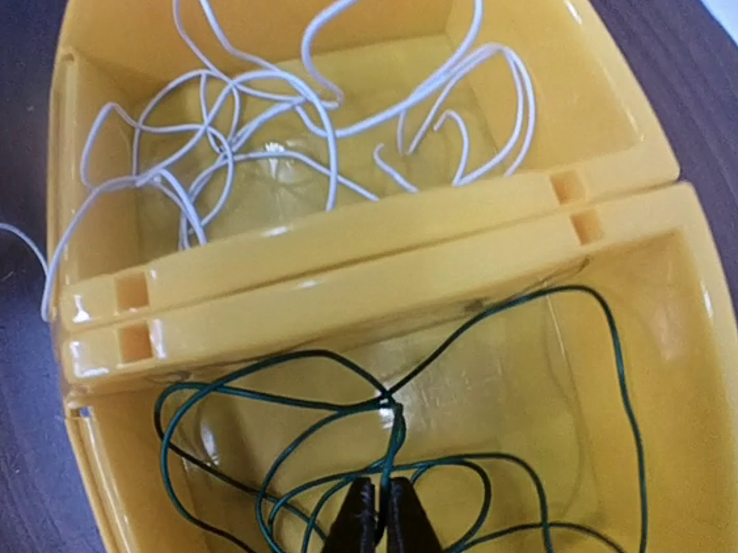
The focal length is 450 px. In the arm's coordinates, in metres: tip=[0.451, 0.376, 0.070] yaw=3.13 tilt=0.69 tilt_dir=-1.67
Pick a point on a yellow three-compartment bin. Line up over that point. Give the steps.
Yellow three-compartment bin: at (371, 282)
Where the gripper would land: (380, 498)
Gap right in the picture ~ -0.004 m
Gap up in the picture ~ 0.045 m
Picture right, in the arm's axes = (cos(yaw), sin(yaw)) = (cos(3.13), sin(3.13)) = (-1.000, 0.012)
Picture up, in the arm's axes = (-sin(yaw), cos(yaw)) = (-0.012, -1.000)
Move = gap right * picture right + gap up * picture up = -0.004 * (-1.000, 0.012) + 0.045 * (-0.012, -1.000) = (0.003, -0.045) m
New position = tip + move = (0.451, 0.376) + (0.003, -0.045) = (0.454, 0.331) m
Distance to move = sqrt(0.003**2 + (-0.045)**2) = 0.045 m
Already lined up (within 0.02 m)? 0.045 >= 0.02, so no
